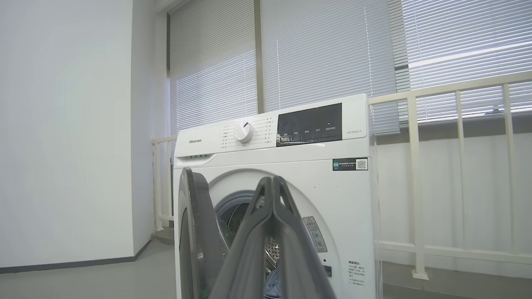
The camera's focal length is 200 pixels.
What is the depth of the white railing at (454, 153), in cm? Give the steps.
True span ~ 79.8 cm
Endpoints: (450, 83), (462, 257)
Span in pixels = sqrt((462 - 450)**2 + (257 - 83)**2) = 174 px
Distance from the camera = focal length * true span / span in pixels = 200 * 79.8 / 174 = 91.7 cm
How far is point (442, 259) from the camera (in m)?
1.010
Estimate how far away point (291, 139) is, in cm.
43.1
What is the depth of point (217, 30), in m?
1.549
